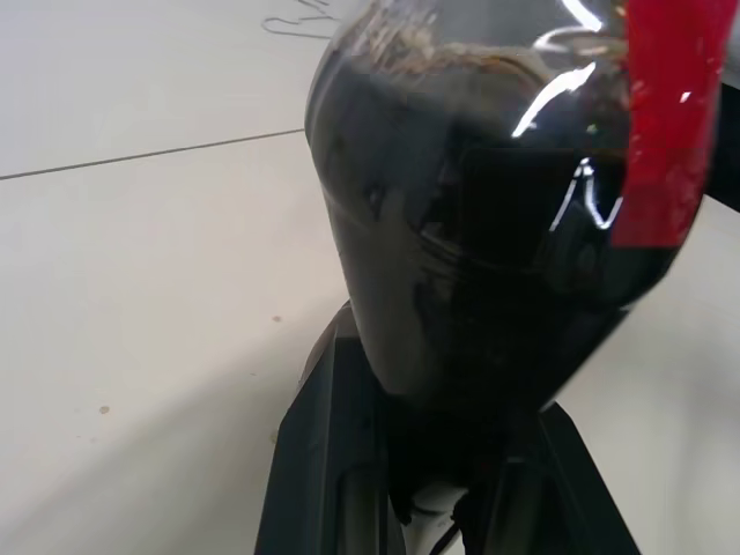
(1) quick q: point (132,435) under 0.28 m from the cam? Reply YES or NO.
Solution: YES.
(2) what depth is point (429,488) at
(in meters)
Solution: 0.069 m.
(3) Which is the more distant of point (364,390) and point (51,487)?
Solution: Point (51,487).
(4) Distance between point (429,488) and point (132,435) please
(in meters)
Solution: 0.124 m.
(5) Is it the case that point (293,431) is closer to the camera than point (97,434)? Reply YES or NO.
Solution: YES.
